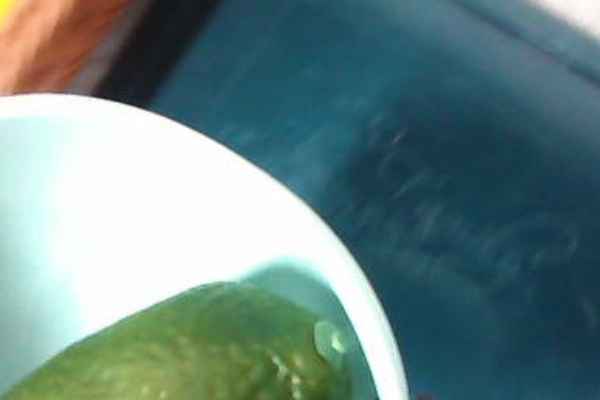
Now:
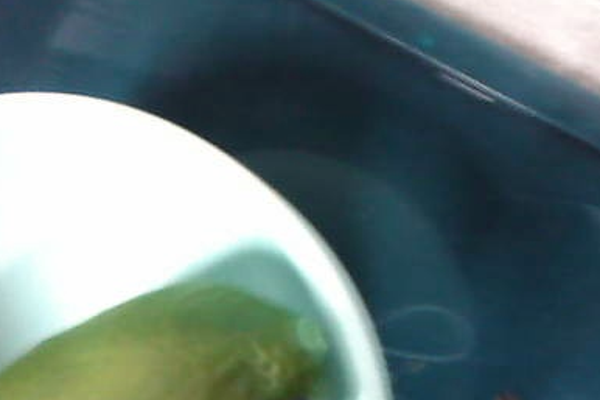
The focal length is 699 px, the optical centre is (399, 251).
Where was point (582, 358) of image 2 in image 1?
out of view
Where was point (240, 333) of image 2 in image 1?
moved
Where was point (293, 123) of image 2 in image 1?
[475, 97]
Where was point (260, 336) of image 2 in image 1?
moved
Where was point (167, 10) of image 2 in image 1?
[397, 19]
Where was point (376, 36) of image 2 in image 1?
[538, 45]
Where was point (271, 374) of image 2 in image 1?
moved
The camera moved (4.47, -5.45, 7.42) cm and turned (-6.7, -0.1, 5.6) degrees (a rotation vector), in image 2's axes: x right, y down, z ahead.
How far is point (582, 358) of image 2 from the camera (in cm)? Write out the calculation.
Same point in image 1: out of view, so can't triangulate
Estimated depth ~ 15.1 cm
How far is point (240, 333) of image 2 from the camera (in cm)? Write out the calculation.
Same point in image 1: it moved, so can't triangulate
Estimated depth ~ 12.6 cm
